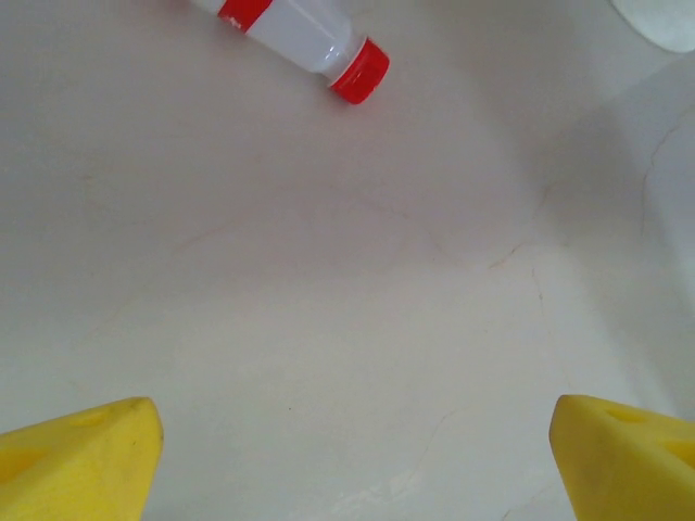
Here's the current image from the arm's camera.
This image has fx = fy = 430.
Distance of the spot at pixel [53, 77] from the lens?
~16.9 centimeters.
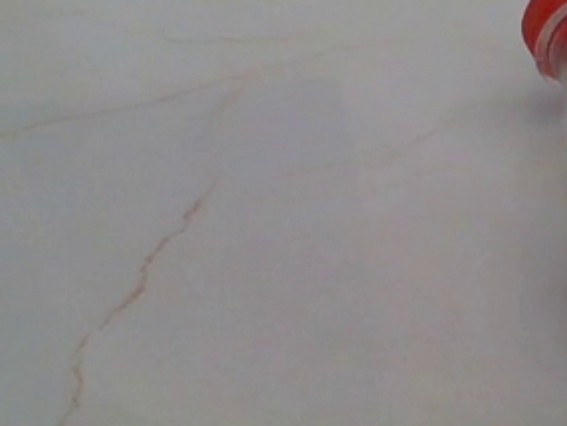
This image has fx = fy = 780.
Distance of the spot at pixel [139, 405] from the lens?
~20.3 centimeters.
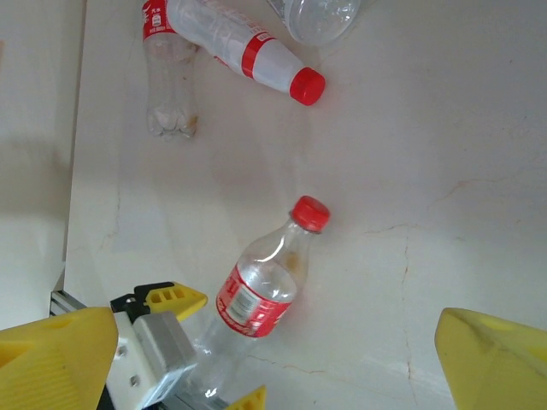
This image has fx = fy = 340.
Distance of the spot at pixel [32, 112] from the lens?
~65.2 centimeters.
